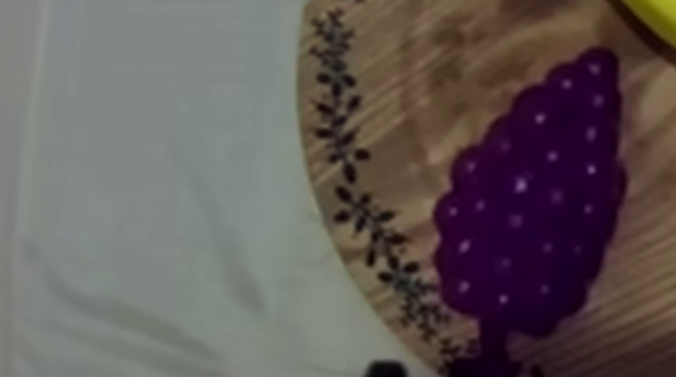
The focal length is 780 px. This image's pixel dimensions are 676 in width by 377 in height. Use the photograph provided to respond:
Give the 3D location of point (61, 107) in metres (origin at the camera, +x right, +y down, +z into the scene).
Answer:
(-0.177, -0.053, 0.477)

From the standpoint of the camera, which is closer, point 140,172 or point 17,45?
point 140,172

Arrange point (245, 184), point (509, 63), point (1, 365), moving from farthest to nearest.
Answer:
point (1, 365) → point (245, 184) → point (509, 63)

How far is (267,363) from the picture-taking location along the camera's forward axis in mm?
403

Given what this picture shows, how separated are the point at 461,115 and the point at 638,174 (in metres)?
0.084

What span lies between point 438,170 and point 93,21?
248 millimetres

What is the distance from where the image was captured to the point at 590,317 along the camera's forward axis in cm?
31.8

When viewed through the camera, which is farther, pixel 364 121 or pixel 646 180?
pixel 364 121

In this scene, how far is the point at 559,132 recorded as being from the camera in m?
0.286

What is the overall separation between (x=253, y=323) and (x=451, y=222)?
150 millimetres

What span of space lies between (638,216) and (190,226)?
0.778 ft

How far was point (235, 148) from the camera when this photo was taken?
0.412 metres

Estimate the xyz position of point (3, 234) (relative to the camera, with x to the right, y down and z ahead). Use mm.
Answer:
(-231, 30, 502)

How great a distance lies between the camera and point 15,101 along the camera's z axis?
495mm

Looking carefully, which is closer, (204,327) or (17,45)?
(204,327)

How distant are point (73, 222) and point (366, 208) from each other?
0.210 metres

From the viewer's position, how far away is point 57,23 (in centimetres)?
48.1

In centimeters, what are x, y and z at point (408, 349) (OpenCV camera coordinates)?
(3.2, 7.4, 35.1)

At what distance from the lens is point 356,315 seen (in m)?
0.378

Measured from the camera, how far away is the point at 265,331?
40.3 cm

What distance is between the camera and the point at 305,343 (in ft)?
1.285

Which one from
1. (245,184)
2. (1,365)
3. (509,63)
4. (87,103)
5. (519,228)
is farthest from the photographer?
(1,365)

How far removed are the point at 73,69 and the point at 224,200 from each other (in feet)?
0.485
